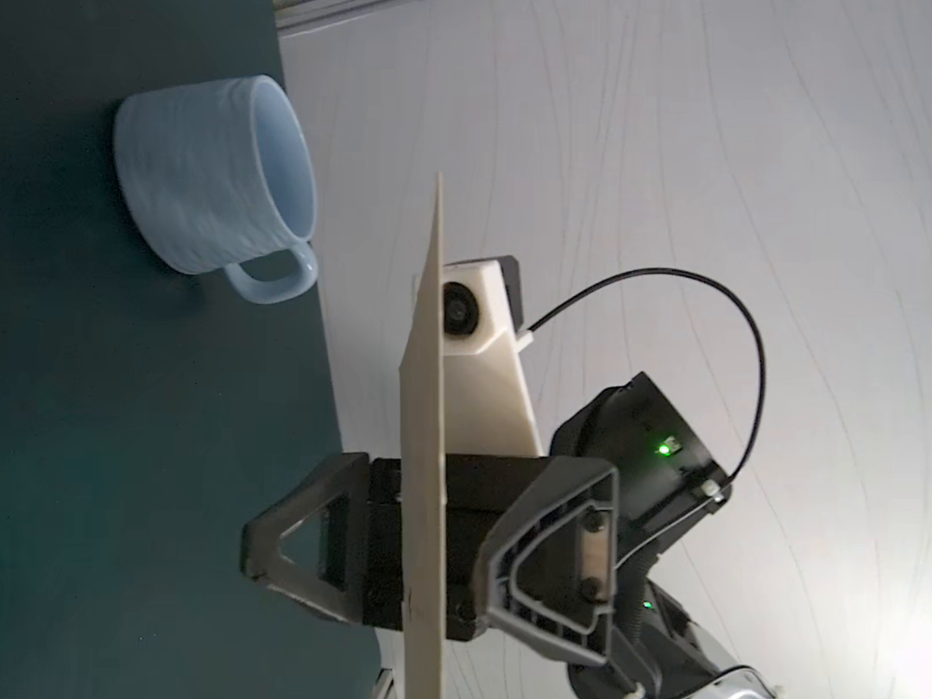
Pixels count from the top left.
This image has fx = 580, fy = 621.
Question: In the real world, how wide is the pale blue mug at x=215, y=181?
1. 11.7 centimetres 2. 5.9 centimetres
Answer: 1

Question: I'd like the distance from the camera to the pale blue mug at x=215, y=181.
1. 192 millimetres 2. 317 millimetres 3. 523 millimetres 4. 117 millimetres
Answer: 2

